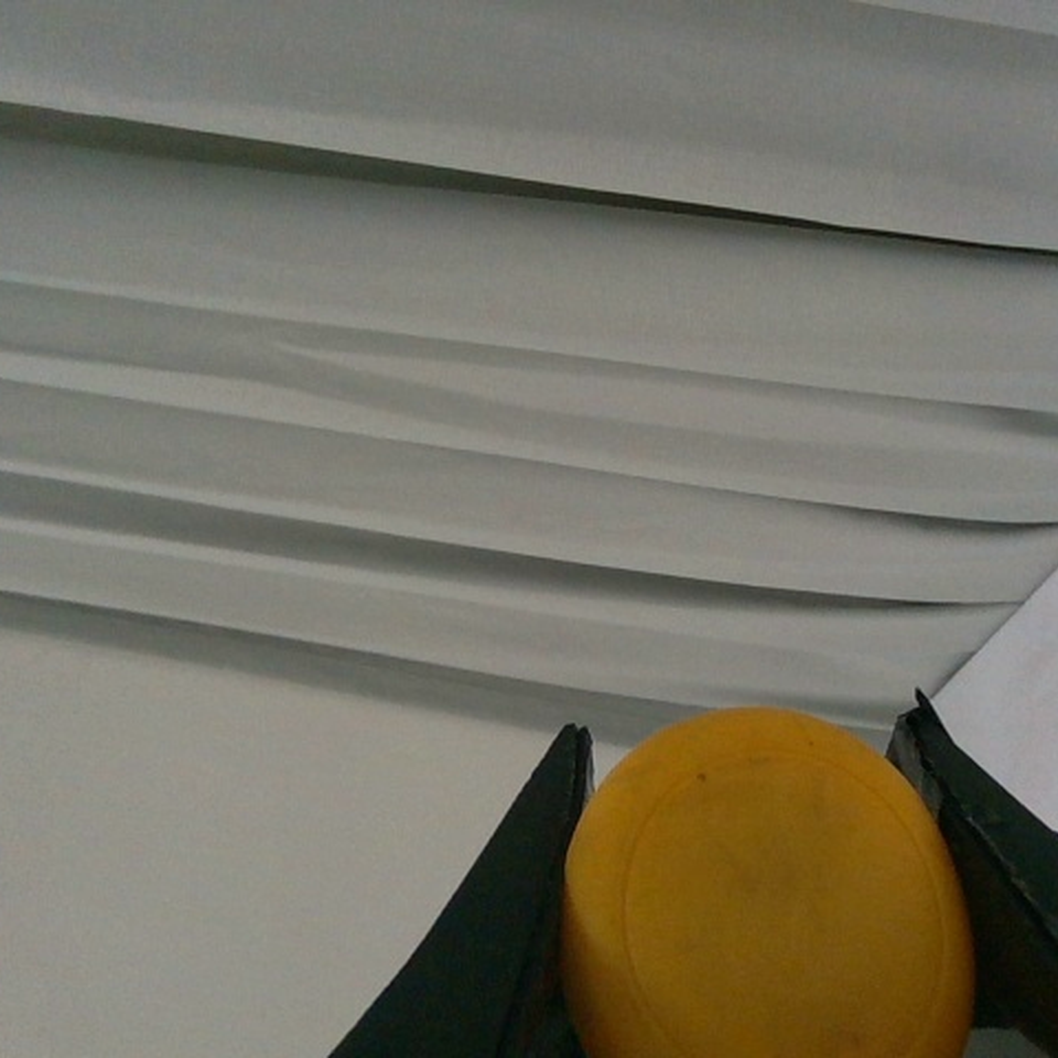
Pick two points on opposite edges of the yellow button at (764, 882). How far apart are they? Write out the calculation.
Real size ≈ 3.5 cm
Edge pixels: (567, 882), (957, 882)
Size in the image = 957 − 567 = 390 px
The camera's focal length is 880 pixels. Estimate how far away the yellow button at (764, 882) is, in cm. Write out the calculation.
Depth = focal length × real size / size in the image = 880 × 3.5 / 390 = 7.9 cm
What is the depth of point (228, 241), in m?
0.394
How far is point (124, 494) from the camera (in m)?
0.611
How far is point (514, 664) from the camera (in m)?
0.820
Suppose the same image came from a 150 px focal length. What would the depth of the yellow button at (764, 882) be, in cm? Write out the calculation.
Depth = focal length × real size / size in the image = 150 × 3.5 / 390 = 1.3 cm
